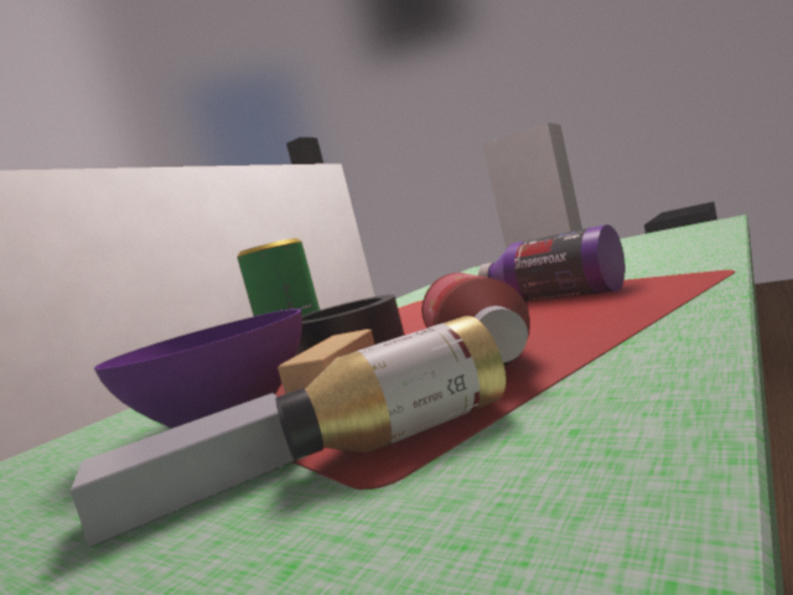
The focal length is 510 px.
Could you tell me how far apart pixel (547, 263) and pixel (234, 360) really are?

12.1 in

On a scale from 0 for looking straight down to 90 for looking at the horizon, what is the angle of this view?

84°

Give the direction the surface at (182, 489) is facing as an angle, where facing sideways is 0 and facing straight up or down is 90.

0°

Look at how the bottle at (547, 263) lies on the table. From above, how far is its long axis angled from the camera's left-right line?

43°

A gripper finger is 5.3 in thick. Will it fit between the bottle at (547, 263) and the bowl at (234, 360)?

yes

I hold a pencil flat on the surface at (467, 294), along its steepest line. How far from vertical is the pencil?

53°

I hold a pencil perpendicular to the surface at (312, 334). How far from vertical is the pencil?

90°

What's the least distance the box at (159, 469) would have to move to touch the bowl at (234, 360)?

1.3 in

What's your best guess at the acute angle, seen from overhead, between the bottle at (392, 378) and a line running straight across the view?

22°

